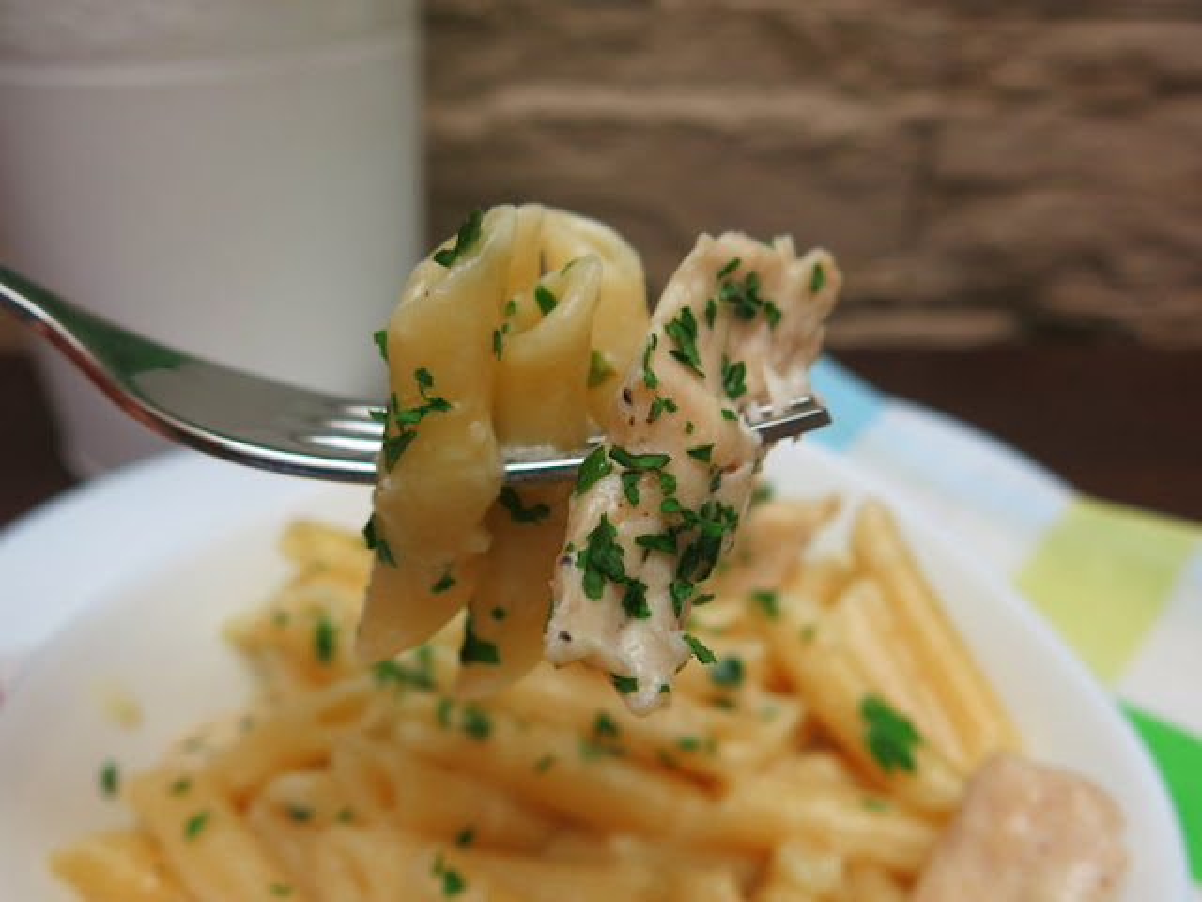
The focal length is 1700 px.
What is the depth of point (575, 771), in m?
0.20
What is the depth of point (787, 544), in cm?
24.1
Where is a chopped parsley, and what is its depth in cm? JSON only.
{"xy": [410, 418], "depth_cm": 15.0}
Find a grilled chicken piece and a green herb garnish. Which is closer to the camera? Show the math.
Grilled chicken piece: at (682, 455), depth ≈ 14.6 cm
Green herb garnish: at (889, 735), depth ≈ 20.8 cm
Compare the depths: 14.6 < 20.8
Closer to the camera: grilled chicken piece
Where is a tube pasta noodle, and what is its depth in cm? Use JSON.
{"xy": [483, 397], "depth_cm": 15.4}
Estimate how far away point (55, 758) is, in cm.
20.3
